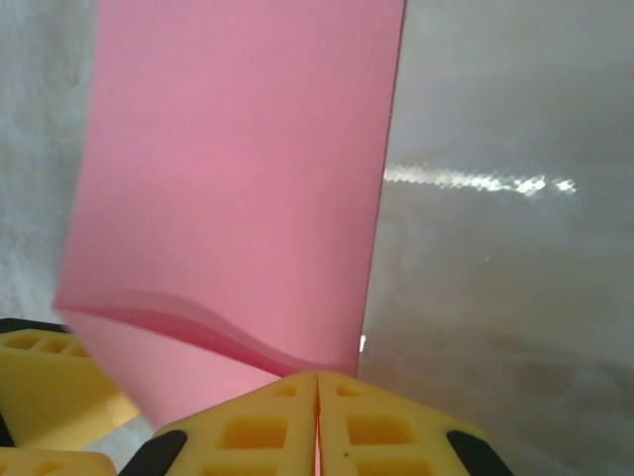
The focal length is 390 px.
Q1. how far to strafe and how far to raise or lower to aim at the pink paper sheet located at x=221, y=237
A1. Left: 0.030 meters, up: 0.022 meters.

Q2. What forward advance puts the fingertips level with the pink paper sheet located at x=221, y=237?
A2. 0.039 meters.

